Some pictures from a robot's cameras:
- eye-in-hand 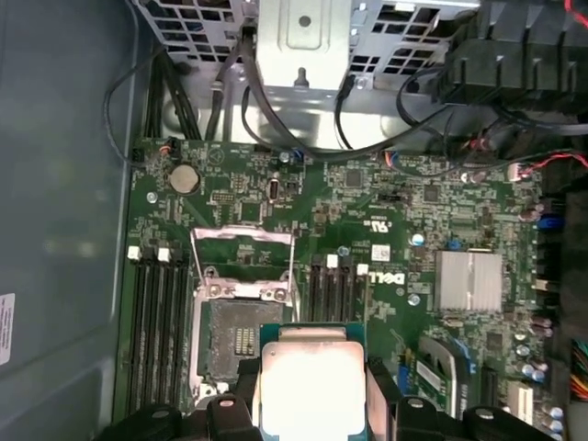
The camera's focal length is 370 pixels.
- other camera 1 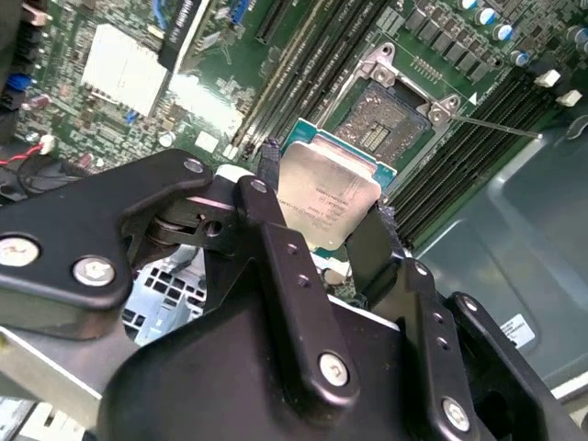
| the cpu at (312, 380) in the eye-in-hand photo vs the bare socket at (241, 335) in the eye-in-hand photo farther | bare socket |
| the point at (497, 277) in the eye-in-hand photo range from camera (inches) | 10.0 |
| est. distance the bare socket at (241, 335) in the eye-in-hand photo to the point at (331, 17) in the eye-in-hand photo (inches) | 8.2 |
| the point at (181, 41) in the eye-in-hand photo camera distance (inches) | 9.8 |
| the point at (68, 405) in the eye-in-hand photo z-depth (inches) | 8.3 |
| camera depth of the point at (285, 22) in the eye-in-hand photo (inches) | 7.4 |
